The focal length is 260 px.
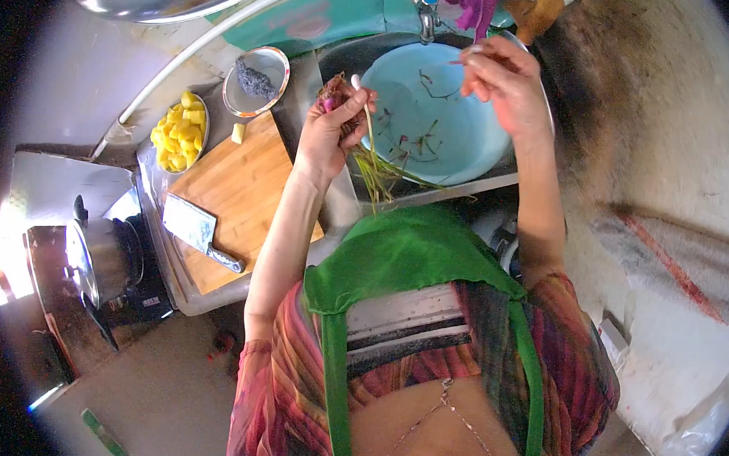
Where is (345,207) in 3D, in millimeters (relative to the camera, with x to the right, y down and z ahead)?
(-37, -38, 493)

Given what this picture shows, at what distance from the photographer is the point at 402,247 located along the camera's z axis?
0.289m

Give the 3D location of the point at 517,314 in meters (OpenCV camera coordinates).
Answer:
(0.129, 0.075, 0.186)

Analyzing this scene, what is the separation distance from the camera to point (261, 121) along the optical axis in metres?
0.463

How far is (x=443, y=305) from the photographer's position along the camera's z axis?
0.198 m

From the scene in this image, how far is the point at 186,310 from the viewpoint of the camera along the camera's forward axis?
614 millimetres

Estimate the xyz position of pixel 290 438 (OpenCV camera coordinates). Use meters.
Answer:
(-0.063, 0.166, 0.150)

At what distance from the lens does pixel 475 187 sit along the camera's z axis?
0.425m

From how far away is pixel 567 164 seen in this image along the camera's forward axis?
1.715 feet

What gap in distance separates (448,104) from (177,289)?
2.897ft

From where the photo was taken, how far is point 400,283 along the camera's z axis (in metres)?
0.220

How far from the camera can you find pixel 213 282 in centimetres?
55.7

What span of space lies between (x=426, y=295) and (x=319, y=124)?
207 mm

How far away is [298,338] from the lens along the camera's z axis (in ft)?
0.675
